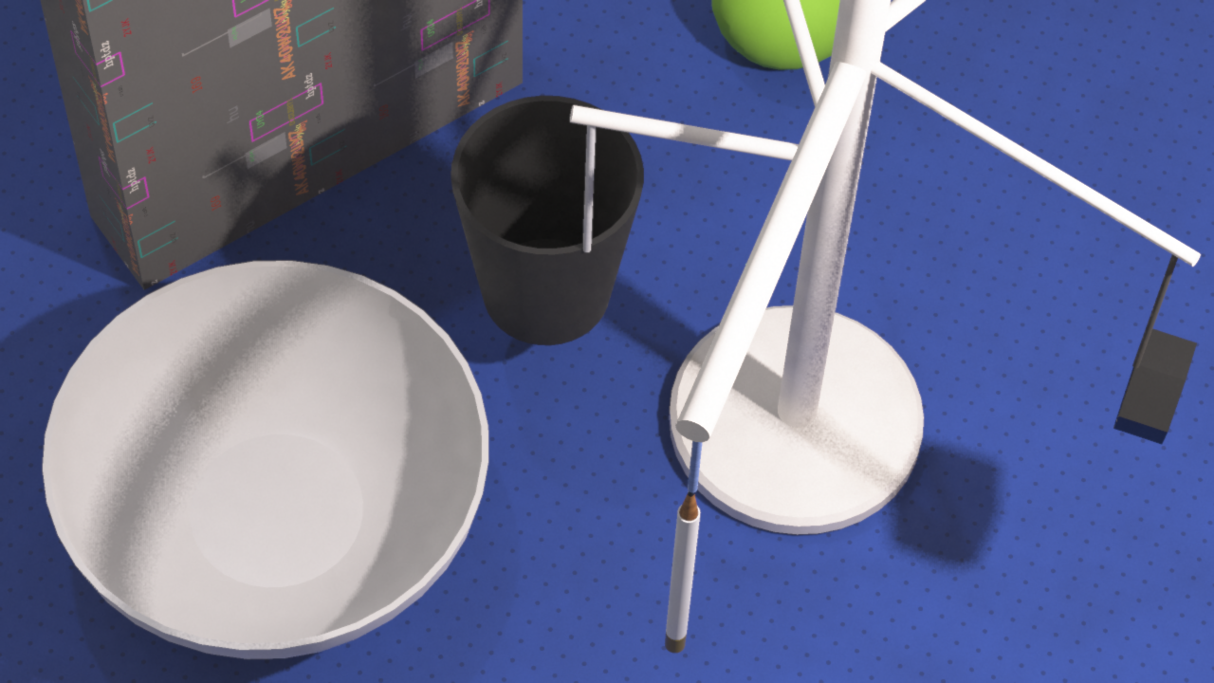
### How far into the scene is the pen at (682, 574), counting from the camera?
Roughly 1.12 m.

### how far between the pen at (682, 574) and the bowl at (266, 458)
Roughly 0.29 m in a straight line.

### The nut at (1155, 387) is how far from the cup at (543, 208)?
Approximately 0.33 m.

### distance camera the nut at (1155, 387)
That's 1.13 m.

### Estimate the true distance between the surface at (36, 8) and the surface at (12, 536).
It comes to 0.30 m.

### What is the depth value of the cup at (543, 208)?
The depth is 1.33 m.

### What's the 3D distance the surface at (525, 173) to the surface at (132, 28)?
It comes to 0.19 m.

